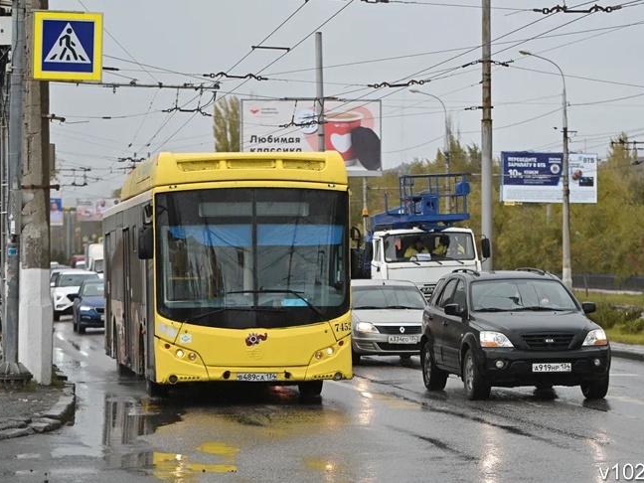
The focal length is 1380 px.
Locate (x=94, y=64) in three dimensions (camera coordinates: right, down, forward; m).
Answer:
(-2.91, -2.27, 17.66)

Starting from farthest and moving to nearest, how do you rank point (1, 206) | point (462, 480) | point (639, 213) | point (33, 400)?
point (639, 213), point (1, 206), point (33, 400), point (462, 480)

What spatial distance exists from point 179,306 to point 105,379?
20.2ft

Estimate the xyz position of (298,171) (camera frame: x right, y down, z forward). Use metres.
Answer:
(-0.28, -0.85, 16.83)

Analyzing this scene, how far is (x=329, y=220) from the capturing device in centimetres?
1677

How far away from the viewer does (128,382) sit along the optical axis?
2136 centimetres

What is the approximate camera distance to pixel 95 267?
6349cm

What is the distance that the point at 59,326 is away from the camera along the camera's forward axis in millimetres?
43221

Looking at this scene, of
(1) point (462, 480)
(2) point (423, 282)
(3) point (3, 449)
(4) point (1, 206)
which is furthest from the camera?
(2) point (423, 282)

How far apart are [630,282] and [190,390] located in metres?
58.1

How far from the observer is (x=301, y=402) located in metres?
17.2

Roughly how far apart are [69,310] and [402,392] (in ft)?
101

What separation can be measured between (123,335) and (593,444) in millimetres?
10097

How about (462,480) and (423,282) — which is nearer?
(462,480)

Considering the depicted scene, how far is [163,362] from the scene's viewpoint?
53.2 ft

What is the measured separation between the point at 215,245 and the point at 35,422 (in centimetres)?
351

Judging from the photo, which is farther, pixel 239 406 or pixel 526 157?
pixel 526 157

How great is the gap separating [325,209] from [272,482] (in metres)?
7.05

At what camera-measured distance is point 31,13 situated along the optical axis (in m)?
18.6

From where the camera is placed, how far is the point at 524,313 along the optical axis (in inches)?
683

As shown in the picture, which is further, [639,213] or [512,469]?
[639,213]

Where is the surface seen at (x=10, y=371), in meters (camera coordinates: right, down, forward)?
(-3.92, 1.63, 17.35)

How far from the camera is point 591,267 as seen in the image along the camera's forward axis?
71238 millimetres
